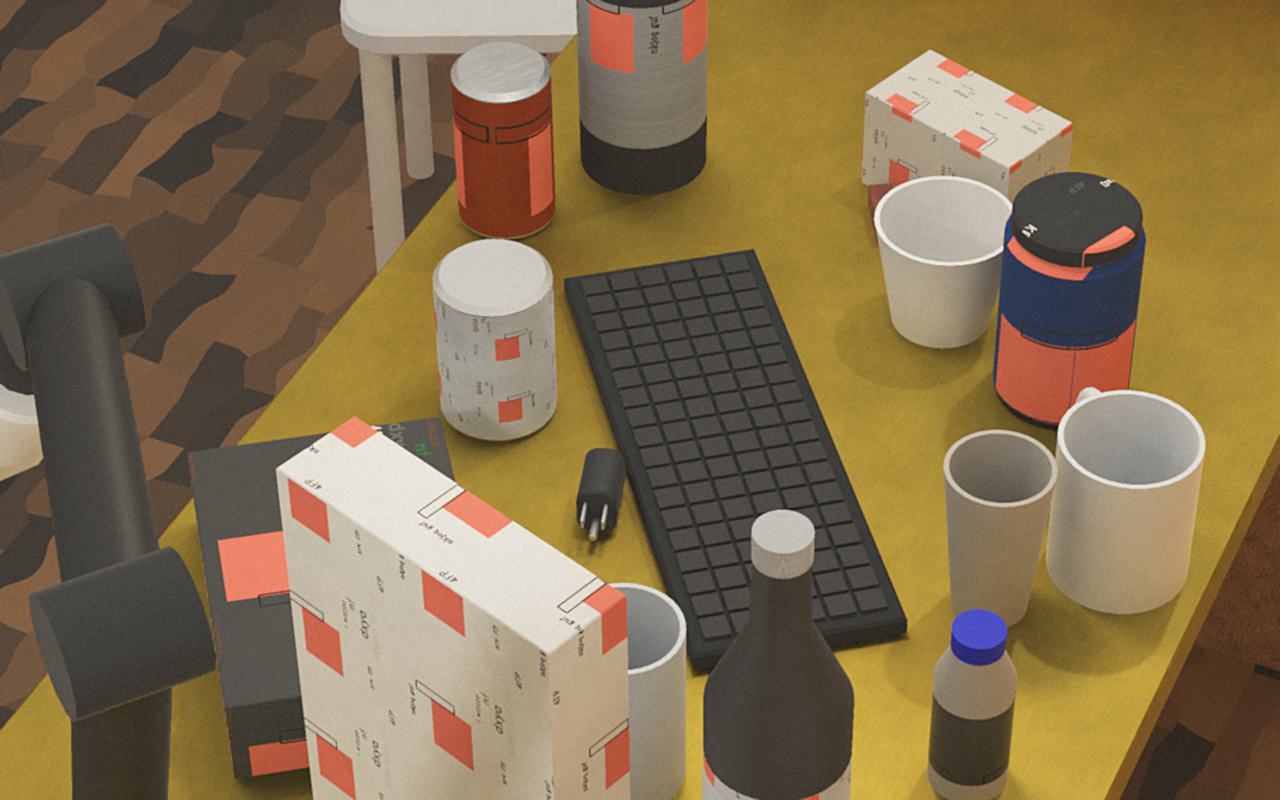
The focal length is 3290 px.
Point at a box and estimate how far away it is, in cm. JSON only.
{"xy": [958, 130], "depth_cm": 218.4}
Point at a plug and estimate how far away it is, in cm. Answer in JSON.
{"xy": [600, 491], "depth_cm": 198.8}
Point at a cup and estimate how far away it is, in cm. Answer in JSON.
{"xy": [942, 257], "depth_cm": 217.0}
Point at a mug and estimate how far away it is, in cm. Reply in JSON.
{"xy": [1118, 523], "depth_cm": 190.7}
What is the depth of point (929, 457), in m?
2.059
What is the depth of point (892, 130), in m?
2.218
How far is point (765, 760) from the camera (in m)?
1.628
